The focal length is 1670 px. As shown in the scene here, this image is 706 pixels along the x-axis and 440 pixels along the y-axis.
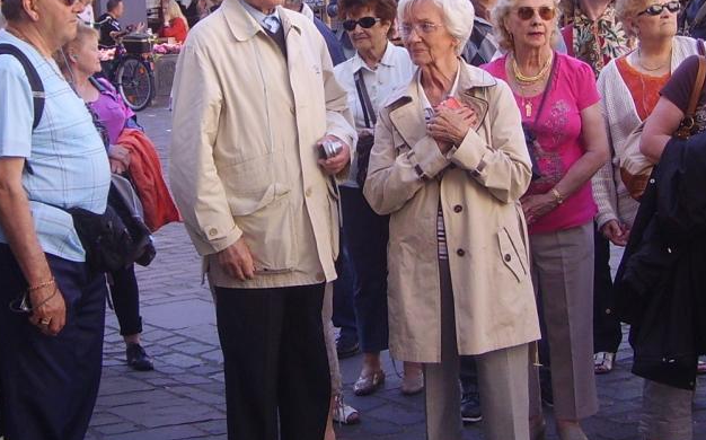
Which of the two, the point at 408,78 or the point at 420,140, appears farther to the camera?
the point at 408,78

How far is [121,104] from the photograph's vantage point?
7374 mm

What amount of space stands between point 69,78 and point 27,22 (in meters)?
1.92

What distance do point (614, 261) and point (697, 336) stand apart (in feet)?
15.5

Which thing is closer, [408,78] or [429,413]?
[429,413]

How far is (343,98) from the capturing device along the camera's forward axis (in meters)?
5.90

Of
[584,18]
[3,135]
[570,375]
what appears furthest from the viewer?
[584,18]

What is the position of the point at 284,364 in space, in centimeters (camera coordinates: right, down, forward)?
(-23, 49, 566)

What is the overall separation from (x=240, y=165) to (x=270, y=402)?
0.80 m

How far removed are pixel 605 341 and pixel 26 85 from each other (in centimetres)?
308

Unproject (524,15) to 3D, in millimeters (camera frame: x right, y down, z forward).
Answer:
(643, -765, 6225)

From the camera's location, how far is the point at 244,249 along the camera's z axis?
5.38m

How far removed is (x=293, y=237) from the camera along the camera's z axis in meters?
5.45

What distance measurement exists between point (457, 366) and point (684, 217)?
0.92 m

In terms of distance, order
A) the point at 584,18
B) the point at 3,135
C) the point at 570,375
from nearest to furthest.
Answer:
1. the point at 3,135
2. the point at 570,375
3. the point at 584,18

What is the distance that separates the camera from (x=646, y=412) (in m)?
5.85

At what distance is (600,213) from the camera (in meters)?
6.62

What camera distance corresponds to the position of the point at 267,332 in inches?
218

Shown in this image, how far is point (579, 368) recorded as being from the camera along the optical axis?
247 inches

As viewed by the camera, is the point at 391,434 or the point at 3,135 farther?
the point at 391,434

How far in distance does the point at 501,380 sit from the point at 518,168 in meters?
0.69

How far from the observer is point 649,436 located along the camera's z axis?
19.2 feet

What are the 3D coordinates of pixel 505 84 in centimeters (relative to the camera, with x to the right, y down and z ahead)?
(52, -46, 566)
